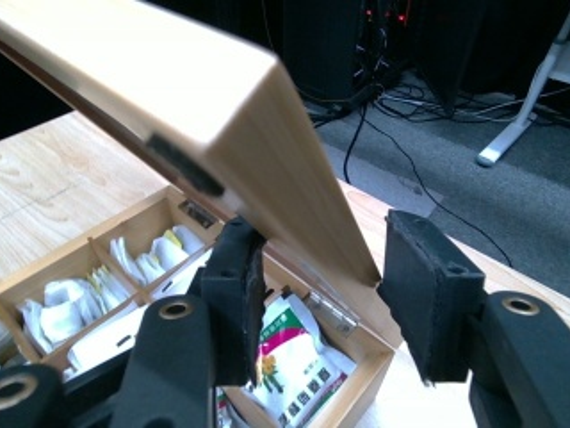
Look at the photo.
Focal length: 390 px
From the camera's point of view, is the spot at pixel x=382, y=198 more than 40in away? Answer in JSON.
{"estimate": true}
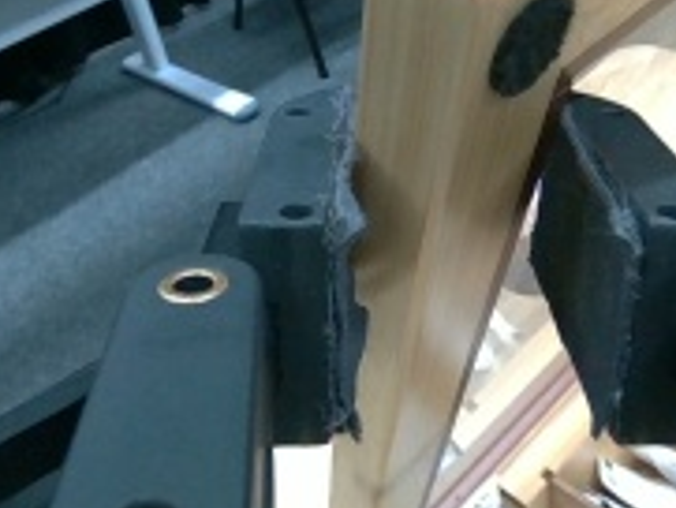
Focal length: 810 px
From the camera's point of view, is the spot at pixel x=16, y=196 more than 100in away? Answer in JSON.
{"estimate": false}
